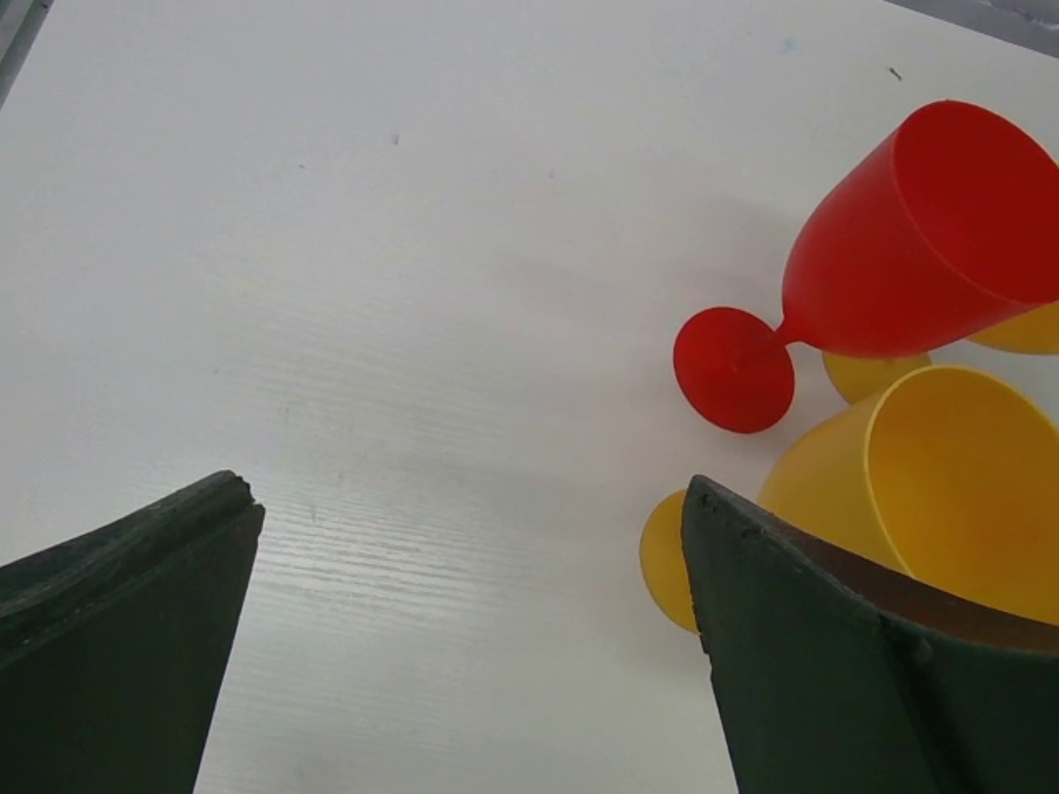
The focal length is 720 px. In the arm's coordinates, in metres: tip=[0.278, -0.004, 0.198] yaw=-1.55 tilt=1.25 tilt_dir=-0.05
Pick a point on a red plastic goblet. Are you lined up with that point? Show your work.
Red plastic goblet: pixel (962, 232)
Spot straight below the gripper: (390, 583)
Error right in the image ~ 0.215 m
Error up in the image ~ 0.132 m
Image right, in the arm's axes = (cos(yaw), sin(yaw)) = (cos(-1.55), sin(-1.55)) = (0.021, -1.000)
Image up, in the arm's axes = (-sin(yaw), cos(yaw)) = (1.000, 0.021)
Move = error right * image right + error up * image up = 0.215 * (0.021, -1.000) + 0.132 * (1.000, 0.021) = (0.137, -0.212) m
Target = tip + move = (0.278, -0.004) + (0.137, -0.212) = (0.415, -0.216) m
Length of the move = sqrt(0.137**2 + (-0.212)**2) = 0.252 m
Lined up (within 0.02 m)? 0.252 >= 0.02, so no
